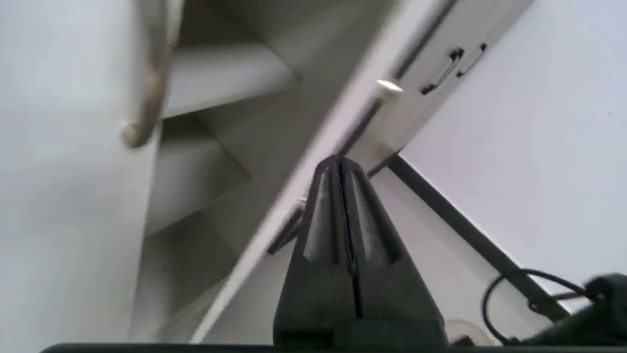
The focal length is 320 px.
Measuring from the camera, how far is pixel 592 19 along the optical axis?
2.740 feet

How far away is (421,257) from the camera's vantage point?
44.46 inches

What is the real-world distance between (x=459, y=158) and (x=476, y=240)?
13.83 inches

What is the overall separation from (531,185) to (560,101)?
0.951 feet

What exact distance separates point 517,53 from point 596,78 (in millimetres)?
215

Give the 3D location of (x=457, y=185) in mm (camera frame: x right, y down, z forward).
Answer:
(574, 15, 1231)

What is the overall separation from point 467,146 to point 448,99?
18.6cm

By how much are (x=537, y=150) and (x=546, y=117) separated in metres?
0.111

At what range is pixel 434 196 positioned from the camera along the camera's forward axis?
4.256 ft

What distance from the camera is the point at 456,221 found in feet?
4.216

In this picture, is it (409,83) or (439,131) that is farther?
(439,131)

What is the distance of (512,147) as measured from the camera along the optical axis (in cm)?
107.2

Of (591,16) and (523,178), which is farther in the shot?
(523,178)

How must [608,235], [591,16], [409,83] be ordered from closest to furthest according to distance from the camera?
[409,83] → [591,16] → [608,235]

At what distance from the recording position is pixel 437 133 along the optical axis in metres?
1.194

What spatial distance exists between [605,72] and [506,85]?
0.239m

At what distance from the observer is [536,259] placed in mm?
1169

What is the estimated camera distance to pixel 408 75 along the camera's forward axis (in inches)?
22.20

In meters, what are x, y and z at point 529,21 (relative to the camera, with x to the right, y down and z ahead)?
(0.642, -0.468, 0.911)

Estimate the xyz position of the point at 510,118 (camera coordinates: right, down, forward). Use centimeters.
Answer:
(66.6, -21.0, 103.9)

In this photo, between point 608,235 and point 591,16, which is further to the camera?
point 608,235

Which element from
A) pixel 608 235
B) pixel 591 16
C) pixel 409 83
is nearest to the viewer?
pixel 409 83

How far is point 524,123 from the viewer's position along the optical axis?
1.025 metres
